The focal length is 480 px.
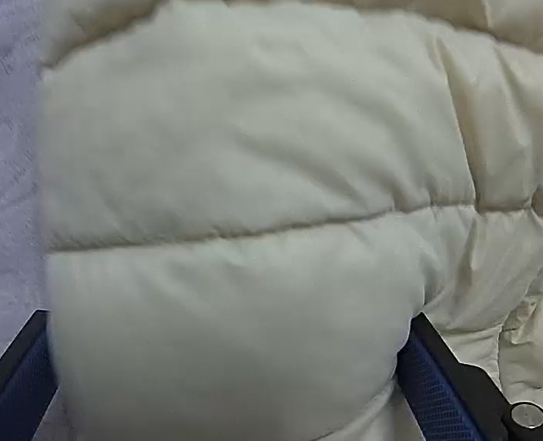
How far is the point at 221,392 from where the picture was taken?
8.3 cm

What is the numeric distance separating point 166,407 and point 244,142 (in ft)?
0.168

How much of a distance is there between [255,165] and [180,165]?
12mm

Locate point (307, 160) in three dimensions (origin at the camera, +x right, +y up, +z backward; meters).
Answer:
(0.006, 0.010, -0.081)

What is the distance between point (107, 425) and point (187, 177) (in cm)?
5.5

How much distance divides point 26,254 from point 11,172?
29mm

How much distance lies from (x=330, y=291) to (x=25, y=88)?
13.2cm

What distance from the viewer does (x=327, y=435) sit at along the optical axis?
0.307 feet

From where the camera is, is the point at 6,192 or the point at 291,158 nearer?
the point at 291,158

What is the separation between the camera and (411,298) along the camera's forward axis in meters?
0.097

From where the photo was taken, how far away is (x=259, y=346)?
0.081 m

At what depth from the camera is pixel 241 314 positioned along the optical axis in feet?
0.262

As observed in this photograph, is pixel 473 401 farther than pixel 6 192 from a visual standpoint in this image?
No

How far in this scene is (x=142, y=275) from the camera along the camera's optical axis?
80 millimetres

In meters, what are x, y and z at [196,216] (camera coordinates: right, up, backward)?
(-0.012, 0.001, -0.078)

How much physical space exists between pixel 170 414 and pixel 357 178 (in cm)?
5.7

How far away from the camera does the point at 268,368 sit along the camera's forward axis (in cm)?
8.3

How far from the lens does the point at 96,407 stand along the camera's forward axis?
8.6cm

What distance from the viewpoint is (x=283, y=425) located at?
88mm

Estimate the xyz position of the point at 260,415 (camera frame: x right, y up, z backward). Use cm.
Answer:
(-0.1, -3.8, -8.6)

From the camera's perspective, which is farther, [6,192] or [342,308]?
[6,192]
